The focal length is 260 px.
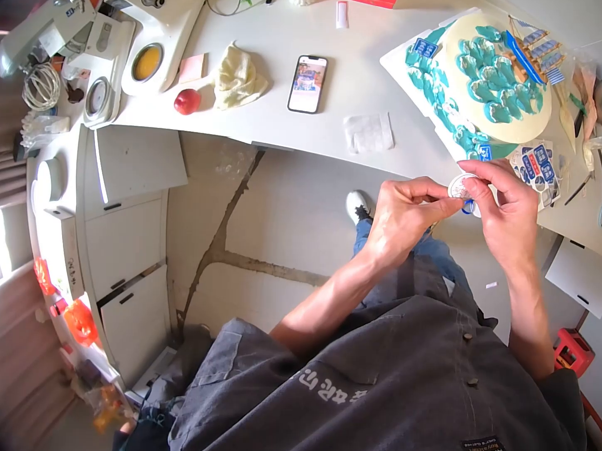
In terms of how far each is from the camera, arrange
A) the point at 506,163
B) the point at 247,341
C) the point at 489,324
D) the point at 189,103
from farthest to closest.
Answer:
the point at 189,103
the point at 489,324
the point at 247,341
the point at 506,163

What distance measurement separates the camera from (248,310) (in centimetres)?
167.7

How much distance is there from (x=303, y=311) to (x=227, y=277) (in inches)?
59.30

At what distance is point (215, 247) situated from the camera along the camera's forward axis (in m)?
1.589

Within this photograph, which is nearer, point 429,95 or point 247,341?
point 247,341

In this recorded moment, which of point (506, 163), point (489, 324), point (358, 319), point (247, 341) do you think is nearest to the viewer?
point (506, 163)

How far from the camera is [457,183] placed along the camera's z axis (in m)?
0.250

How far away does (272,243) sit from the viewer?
1.519 metres

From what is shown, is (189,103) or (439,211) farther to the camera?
(189,103)

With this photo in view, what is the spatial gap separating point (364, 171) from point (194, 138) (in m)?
0.964

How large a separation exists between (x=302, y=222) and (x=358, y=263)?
1.158 metres

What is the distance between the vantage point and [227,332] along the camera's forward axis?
33.8 centimetres

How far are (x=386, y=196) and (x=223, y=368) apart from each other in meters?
0.273

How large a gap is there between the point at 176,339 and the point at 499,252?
2.417m

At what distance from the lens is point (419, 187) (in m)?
0.272

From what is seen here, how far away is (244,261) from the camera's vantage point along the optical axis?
5.112 feet

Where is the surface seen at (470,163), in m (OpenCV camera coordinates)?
(0.181, -0.068, 0.228)

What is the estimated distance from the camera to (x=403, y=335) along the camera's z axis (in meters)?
0.278

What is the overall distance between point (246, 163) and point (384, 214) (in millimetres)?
1222

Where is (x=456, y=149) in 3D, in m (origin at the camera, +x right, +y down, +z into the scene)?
(0.289, -0.145, 0.403)

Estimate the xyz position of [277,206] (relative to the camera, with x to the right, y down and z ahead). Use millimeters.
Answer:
(-130, -108, 1447)

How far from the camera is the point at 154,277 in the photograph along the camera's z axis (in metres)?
1.438
